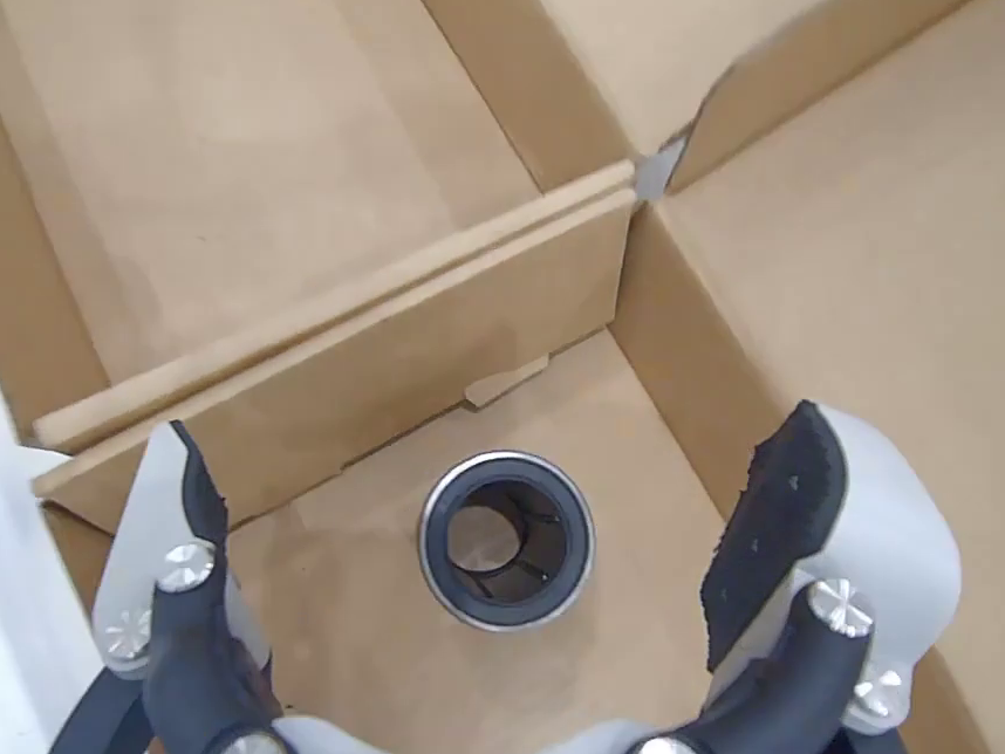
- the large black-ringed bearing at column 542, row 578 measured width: 5 centimeters
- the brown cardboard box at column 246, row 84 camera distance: 25 centimeters
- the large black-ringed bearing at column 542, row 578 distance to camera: 17 centimeters
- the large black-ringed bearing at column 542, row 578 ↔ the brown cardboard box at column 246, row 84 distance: 25 centimeters
